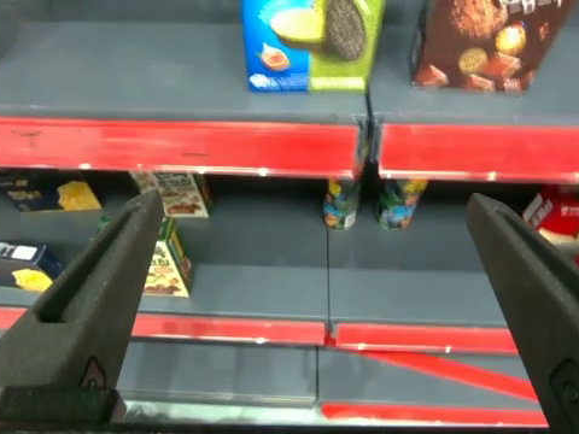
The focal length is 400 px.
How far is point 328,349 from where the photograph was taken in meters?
0.932

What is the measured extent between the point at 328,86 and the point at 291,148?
0.056 meters

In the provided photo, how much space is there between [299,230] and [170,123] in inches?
17.28

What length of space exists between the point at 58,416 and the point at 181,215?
687mm

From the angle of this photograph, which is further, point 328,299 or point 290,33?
point 328,299

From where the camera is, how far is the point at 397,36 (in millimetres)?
339

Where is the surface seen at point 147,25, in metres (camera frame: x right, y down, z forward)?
(-0.133, -0.179, 0.367)

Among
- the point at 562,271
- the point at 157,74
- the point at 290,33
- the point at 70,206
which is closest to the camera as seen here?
the point at 562,271

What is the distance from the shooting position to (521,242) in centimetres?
10.2

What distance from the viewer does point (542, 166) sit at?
287 millimetres

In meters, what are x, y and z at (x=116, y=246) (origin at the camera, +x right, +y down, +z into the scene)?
(-0.044, 0.008, 0.099)

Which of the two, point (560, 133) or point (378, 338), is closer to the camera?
point (560, 133)

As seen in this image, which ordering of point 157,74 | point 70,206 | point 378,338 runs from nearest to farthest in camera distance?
point 157,74 < point 378,338 < point 70,206

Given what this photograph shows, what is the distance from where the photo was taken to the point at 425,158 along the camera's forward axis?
28.3 centimetres

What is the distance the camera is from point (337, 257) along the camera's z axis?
2.198 ft

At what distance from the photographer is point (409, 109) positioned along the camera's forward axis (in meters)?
0.281

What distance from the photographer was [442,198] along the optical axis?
0.739m

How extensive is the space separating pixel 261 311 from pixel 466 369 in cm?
56.5

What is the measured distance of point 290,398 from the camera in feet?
2.901

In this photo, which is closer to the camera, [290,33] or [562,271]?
[562,271]

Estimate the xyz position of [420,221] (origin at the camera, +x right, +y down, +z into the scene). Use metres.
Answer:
(0.234, 0.008, 0.711)

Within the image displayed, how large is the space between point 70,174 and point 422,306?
0.637 metres

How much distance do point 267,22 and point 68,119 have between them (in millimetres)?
166
